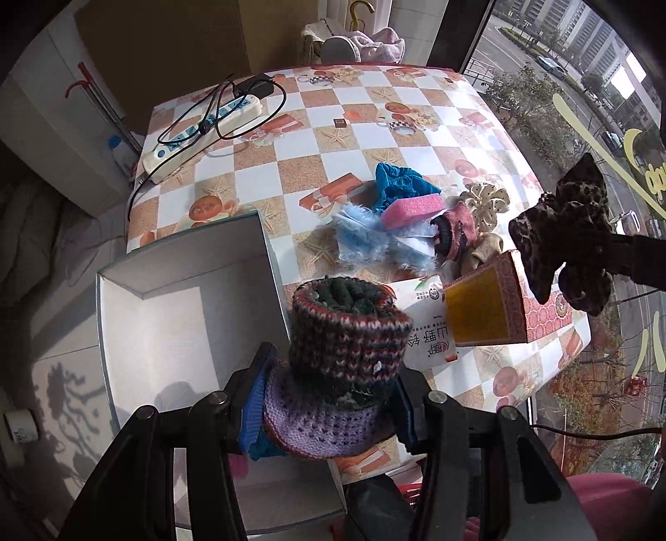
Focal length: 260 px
how far away is the spot at (x=189, y=348) from the camera in this shot
Report lengths in centimeters. A rough figure will do. Answer: Depth: 28 cm.
Estimate the distance between the camera and the spot at (x=219, y=80). Report lengths in centimeters. A rough figure will do. Answer: About 64 cm.
What's the distance to the spot at (x=443, y=241) from the camera position, in centimeters? A rough figure will do. Answer: 28 cm, roughly.
